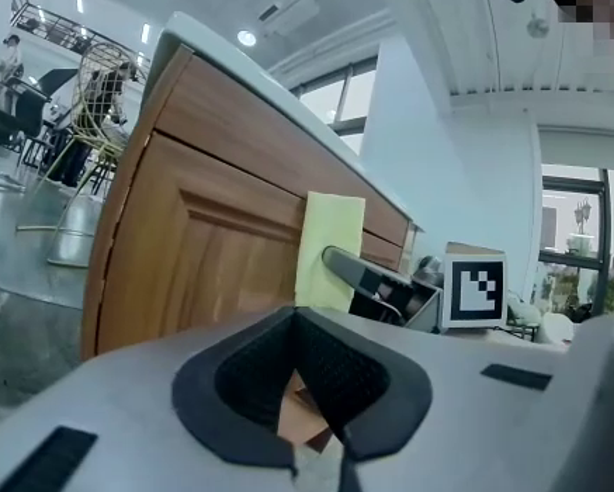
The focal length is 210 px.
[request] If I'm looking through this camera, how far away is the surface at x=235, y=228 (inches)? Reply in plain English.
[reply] Looking through the camera, the surface at x=235, y=228 is about 7.4in away.
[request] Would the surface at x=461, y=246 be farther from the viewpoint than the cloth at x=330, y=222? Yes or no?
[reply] Yes.
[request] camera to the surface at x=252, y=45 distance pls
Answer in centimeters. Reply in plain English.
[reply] In this image, the depth of the surface at x=252, y=45 is roughly 396.7cm.
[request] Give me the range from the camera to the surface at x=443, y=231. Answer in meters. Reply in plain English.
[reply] The distance between the lens and the surface at x=443, y=231 is 2.224m.
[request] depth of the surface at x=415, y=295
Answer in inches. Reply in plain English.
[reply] The distance from the camera to the surface at x=415, y=295 is 7.6in.
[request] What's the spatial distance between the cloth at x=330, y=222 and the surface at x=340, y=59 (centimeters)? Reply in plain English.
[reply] The distance from the cloth at x=330, y=222 to the surface at x=340, y=59 is 546.5cm.
